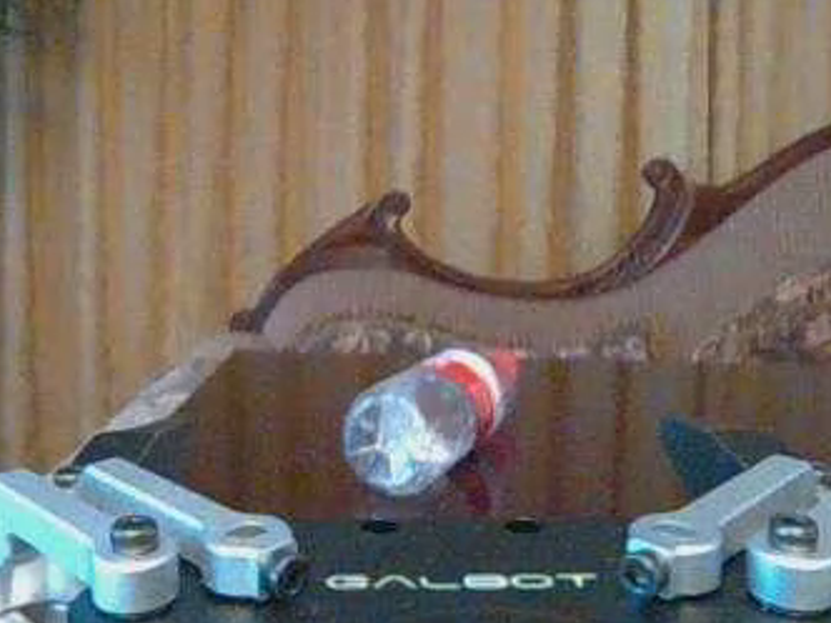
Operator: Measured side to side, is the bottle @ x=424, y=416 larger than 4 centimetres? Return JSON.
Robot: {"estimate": true}
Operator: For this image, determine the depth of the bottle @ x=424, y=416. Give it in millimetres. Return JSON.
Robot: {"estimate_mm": 560}
